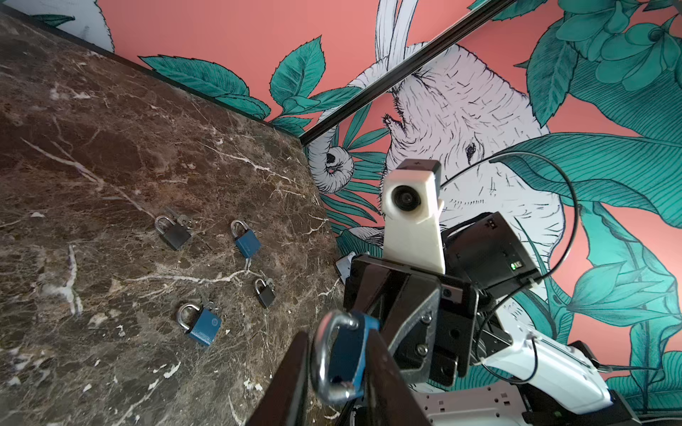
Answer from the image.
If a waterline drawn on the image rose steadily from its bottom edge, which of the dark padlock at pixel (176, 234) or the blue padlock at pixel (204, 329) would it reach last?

The dark padlock

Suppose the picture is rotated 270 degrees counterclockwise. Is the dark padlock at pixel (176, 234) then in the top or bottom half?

Top

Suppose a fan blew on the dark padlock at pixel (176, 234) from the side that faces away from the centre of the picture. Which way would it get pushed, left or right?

Right

